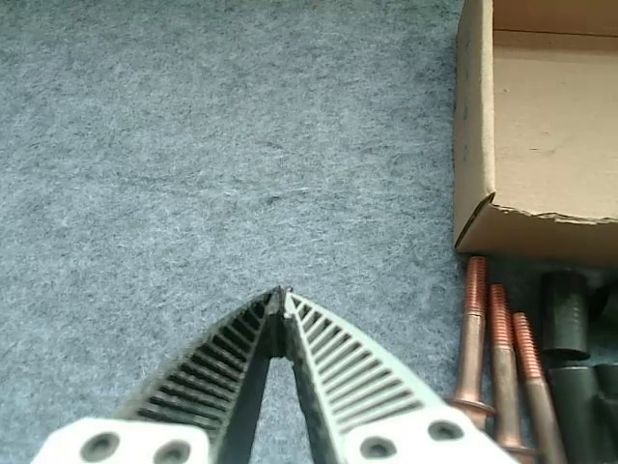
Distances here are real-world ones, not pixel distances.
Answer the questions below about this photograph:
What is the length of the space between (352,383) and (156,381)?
4.0 cm

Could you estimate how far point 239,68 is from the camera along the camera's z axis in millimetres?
273

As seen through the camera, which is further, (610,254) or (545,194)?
(545,194)

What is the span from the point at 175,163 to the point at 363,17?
15.4 cm

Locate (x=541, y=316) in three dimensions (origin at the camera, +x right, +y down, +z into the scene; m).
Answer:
(0.100, 0.037, 0.189)

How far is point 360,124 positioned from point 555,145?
0.101 metres

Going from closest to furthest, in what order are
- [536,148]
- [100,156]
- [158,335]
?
[158,335] → [536,148] → [100,156]

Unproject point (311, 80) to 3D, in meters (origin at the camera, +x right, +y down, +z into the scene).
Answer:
(0.002, -0.091, 0.263)

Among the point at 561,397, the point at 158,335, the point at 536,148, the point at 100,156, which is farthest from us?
the point at 100,156

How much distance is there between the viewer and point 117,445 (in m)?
0.073

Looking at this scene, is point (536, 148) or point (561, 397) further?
point (536, 148)

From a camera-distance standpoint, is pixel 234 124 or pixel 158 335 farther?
pixel 234 124

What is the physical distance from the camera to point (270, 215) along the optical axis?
22.5 cm

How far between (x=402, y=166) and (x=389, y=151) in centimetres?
1.2

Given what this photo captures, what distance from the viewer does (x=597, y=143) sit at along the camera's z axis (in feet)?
0.732

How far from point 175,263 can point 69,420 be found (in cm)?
8.2

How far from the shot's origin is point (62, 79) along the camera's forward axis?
0.933ft

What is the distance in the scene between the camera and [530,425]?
0.171 m

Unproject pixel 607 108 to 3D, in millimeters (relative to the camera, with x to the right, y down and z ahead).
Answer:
(159, -65, 232)

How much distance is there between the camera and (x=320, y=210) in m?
0.224

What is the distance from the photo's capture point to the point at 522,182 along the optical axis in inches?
8.56

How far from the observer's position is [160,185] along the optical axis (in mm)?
240

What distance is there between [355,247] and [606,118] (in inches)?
5.93
